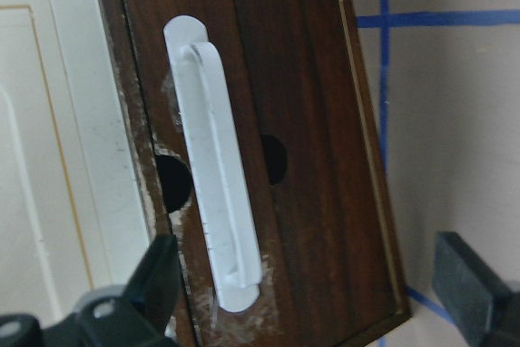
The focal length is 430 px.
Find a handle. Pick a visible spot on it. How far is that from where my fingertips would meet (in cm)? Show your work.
Where the fingertips would meet: pixel (304, 235), depth: about 15.9 cm
Handle: pixel (195, 60), depth: about 27.8 cm
Ahead = object depth - fingertip depth = 27.8 - 15.9 = 11.9 cm
Right of the fingertips: about -6.3 cm
Down from the fingertips: about -8.5 cm
Straight-line distance = sqrt(ahead^2 + right^2 + down^2) = sqrt(11.9^2 + (-6.3)^2 + (-8.5)^2) = 15.9 cm
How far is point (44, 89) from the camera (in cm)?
25.0
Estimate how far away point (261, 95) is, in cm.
31.5
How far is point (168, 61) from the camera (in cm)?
28.0
